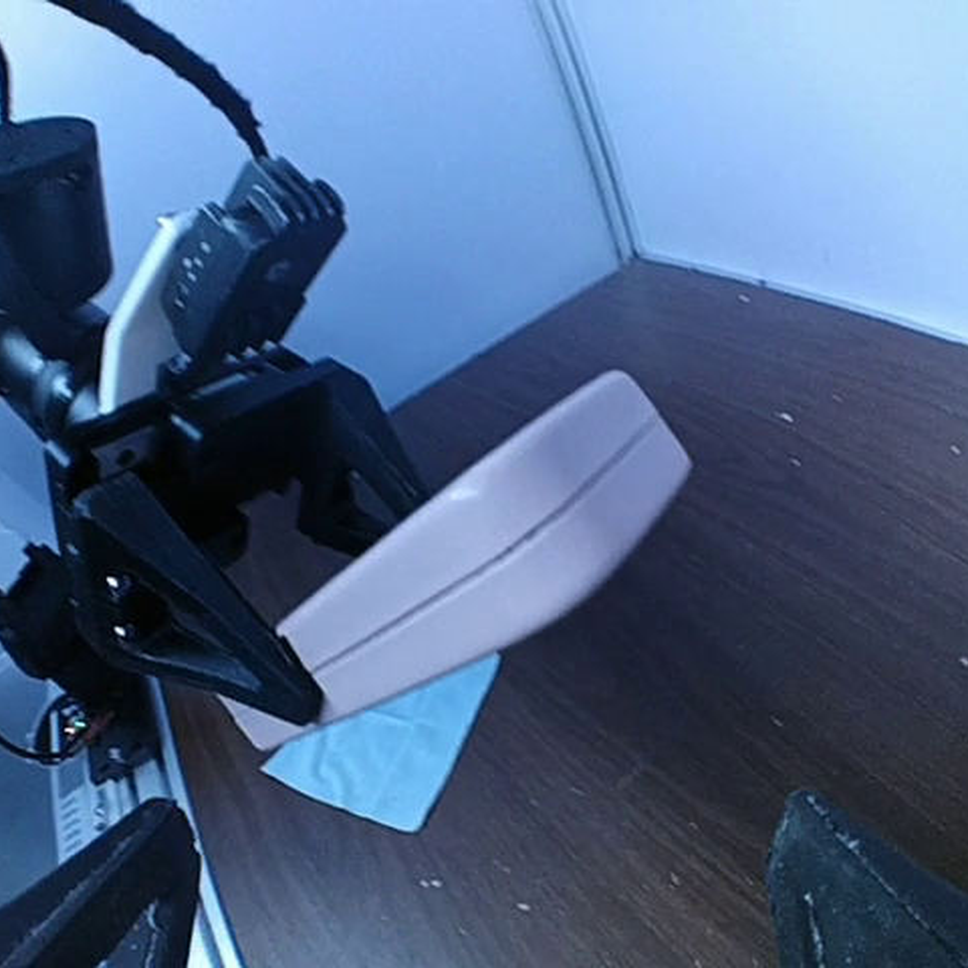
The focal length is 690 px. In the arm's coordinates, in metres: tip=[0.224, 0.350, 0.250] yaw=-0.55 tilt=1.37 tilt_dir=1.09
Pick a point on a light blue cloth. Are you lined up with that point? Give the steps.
Light blue cloth: pixel (378, 765)
Going straight down, the gripper lands: below the picture
Gap right in the picture ≈ -0.148 m
Gap up in the picture ≈ 0.169 m
Picture right, in the arm's axes = (cos(yaw), sin(yaw)) = (cos(-0.55), sin(-0.55)) = (0.853, -0.523)
Picture up, in the arm's axes = (-sin(yaw), cos(yaw)) = (0.523, 0.853)
Move = gap right × picture right + gap up × picture up = -0.148 × (0.853, -0.523) + 0.169 × (0.523, 0.853) = (-0.038, 0.222) m
Target = tip + move = (0.224, 0.350) + (-0.038, 0.222) = (0.186, 0.572) m
Distance to move = √((-0.038)² + 0.222²) = 0.225 m
Lined up (within 0.02 m)? 0.225 ≥ 0.02, so no
